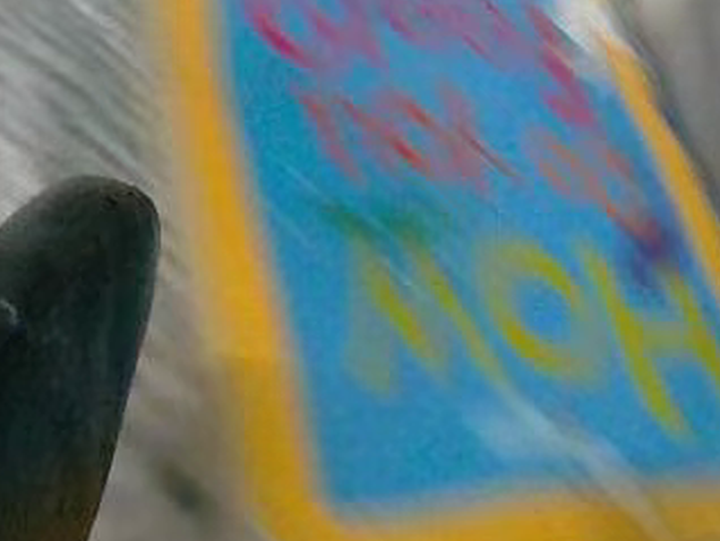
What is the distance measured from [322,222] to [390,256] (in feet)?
0.048

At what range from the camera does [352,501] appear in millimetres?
148

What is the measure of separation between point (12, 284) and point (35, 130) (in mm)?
83

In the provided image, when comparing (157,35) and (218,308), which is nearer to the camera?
(218,308)

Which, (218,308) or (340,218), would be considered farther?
(340,218)

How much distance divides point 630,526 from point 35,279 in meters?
0.134

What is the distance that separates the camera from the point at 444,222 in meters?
0.185

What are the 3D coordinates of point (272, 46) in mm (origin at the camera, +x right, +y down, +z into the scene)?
(-18, -45, 184)

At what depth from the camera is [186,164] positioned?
16.0 centimetres

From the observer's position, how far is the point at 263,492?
0.142m

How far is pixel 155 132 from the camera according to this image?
6.33 inches

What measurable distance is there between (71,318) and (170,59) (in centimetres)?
10.2

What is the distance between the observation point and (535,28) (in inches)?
9.50

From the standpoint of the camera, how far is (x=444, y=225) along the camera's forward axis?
18.5 cm

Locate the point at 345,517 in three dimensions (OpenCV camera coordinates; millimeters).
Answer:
(-2, 38, 147)

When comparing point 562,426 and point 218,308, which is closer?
point 218,308

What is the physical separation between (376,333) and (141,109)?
0.187 ft

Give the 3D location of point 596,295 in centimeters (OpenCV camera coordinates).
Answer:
(5.1, 0.5, 20.0)

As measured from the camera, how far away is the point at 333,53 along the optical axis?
19.3 centimetres

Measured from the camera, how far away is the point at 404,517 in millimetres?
151

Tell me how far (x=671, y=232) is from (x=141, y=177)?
0.134 meters
